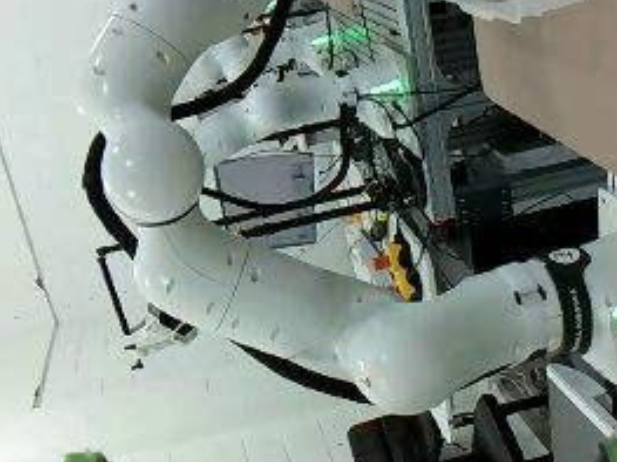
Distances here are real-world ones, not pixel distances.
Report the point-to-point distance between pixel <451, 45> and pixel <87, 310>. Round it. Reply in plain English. Looks like 3.5 m.
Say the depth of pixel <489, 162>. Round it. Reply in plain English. About 2.3 m from the camera.
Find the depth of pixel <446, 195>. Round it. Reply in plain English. About 2.1 m.
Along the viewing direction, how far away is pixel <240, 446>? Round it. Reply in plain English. Looks like 3.8 m.
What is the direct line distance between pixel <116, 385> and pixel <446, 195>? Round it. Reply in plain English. About 2.8 m apart.
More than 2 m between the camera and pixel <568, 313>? no
